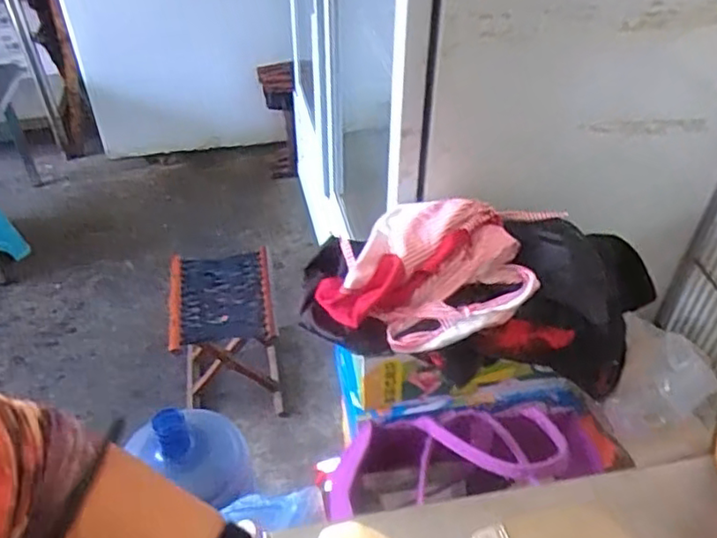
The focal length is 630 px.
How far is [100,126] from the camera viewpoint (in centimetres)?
226.7

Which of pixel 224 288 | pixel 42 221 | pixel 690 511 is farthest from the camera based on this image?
pixel 42 221

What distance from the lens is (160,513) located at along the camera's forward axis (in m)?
0.377

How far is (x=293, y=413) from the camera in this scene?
1591mm

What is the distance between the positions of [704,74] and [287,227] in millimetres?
1444

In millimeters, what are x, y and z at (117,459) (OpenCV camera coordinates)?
(-151, 119, 387)

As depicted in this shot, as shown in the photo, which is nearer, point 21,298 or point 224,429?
point 224,429

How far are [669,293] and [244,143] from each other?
5.295 feet

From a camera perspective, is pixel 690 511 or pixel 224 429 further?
pixel 224 429

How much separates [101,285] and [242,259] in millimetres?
596

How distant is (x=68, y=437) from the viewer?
1.209 feet

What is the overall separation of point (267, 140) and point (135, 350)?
0.975 meters

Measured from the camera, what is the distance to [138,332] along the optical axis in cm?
177.0

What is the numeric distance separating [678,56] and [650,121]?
102mm

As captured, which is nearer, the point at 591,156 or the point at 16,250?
the point at 591,156

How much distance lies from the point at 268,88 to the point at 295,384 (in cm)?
115.5

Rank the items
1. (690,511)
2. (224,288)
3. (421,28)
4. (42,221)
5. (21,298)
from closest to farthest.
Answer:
(690,511)
(421,28)
(224,288)
(21,298)
(42,221)

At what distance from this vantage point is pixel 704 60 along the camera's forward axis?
0.914 metres

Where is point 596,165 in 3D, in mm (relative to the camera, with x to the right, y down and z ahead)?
(382, -167, 1043)

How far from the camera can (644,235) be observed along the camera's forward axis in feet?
3.850

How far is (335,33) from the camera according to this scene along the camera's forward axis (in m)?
1.810

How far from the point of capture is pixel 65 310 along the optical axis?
1.802 metres

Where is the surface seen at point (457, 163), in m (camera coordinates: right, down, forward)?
(0.155, -0.167, 1.011)
